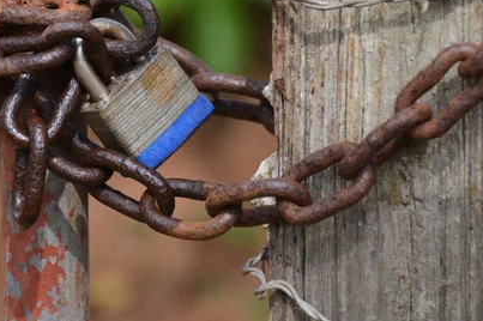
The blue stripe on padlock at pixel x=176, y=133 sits 0.643 m from the camera.
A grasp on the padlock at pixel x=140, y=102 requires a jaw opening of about 0.050 m.
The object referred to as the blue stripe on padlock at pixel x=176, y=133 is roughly 0.041 m long.
